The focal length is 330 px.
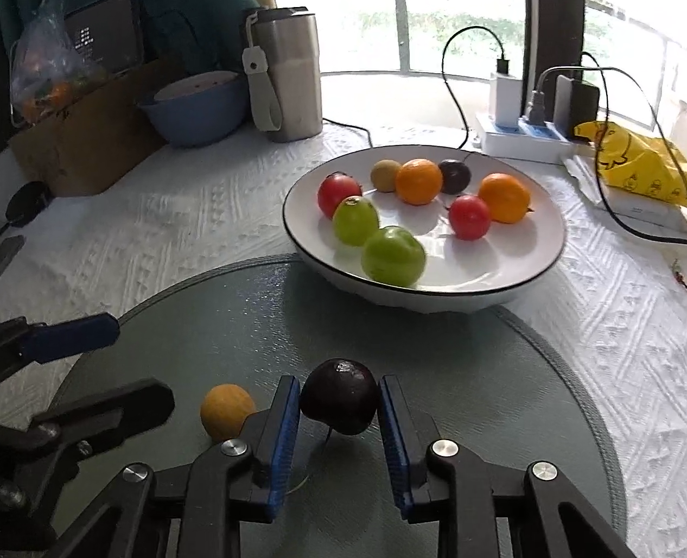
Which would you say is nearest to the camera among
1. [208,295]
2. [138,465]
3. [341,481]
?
[138,465]

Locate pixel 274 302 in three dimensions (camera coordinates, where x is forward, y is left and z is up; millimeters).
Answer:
(186, 39, -13)

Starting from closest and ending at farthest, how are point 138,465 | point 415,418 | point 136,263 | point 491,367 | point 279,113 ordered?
point 138,465
point 415,418
point 491,367
point 136,263
point 279,113

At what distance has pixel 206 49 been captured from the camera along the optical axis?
1.393 ft

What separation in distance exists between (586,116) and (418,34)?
164.2 centimetres

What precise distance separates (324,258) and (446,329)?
78mm

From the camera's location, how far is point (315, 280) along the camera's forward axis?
0.641 ft

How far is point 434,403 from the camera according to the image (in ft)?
0.438

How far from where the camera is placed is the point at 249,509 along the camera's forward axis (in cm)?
6.1

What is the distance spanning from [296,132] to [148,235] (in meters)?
0.201

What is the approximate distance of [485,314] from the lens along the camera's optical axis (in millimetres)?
165

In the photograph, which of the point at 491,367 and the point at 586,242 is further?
the point at 586,242

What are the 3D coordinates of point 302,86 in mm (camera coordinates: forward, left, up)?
(321, 44, 212)

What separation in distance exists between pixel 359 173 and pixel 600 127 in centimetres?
23.8

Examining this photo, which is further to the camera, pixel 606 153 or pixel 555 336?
pixel 606 153

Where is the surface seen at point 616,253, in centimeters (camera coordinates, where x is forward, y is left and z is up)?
(18.7, -20.3, 2.2)

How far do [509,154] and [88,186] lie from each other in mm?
504

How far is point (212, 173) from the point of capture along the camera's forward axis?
0.328 m

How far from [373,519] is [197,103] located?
16.50 inches

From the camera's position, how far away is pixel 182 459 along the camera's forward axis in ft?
0.401

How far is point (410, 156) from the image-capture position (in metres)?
0.258

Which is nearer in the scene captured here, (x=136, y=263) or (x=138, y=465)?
(x=138, y=465)

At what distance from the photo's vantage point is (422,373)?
0.145m
